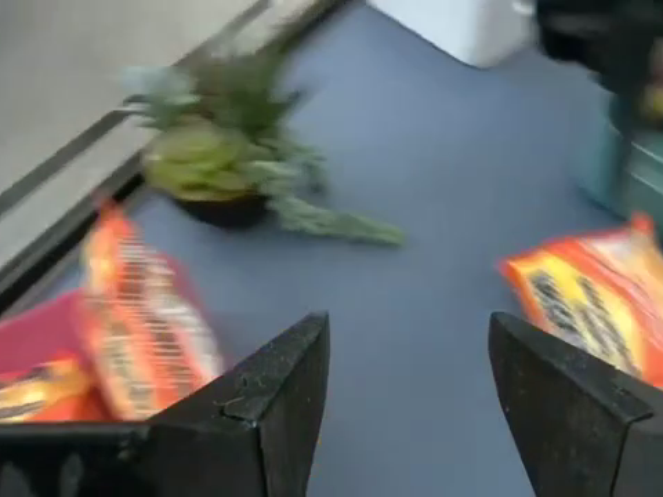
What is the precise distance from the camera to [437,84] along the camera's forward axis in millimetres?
435

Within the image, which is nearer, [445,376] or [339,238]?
[445,376]

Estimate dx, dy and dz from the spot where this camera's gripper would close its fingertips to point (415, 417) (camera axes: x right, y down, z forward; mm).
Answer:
(34, 88, 174)

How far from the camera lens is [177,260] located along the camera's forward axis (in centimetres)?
35.5

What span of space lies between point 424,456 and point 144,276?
0.192 meters

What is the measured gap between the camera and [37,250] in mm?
351

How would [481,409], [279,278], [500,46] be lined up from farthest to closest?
1. [500,46]
2. [279,278]
3. [481,409]

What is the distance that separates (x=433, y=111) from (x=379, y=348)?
0.237 meters

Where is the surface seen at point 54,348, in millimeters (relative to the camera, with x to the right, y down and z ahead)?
(-170, 62, 290)

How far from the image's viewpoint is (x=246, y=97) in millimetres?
302

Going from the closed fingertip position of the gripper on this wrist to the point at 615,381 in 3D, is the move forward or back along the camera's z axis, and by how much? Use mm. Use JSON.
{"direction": "back", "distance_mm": 42}

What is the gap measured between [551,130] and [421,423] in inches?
11.38

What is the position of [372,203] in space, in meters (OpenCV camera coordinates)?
(0.034, -0.037, 0.369)

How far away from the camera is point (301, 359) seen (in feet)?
0.259

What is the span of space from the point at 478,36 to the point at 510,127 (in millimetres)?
94

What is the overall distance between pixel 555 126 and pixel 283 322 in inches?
11.96

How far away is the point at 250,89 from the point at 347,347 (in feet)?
0.606

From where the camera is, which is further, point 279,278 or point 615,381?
point 279,278

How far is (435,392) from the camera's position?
0.288 m

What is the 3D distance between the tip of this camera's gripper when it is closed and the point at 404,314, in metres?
0.215

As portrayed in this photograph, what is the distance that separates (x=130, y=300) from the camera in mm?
212

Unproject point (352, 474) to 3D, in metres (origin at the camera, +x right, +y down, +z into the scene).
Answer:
(0.013, 0.137, 0.269)

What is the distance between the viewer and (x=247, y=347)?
315 millimetres

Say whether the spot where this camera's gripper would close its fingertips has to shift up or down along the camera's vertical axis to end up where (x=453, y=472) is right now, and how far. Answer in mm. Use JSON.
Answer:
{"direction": "down", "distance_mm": 116}

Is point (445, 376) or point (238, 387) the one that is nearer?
point (238, 387)

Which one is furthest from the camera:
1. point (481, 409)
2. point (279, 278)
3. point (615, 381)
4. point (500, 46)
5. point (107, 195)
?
point (500, 46)

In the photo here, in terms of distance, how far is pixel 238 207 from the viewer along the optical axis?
31.8 centimetres
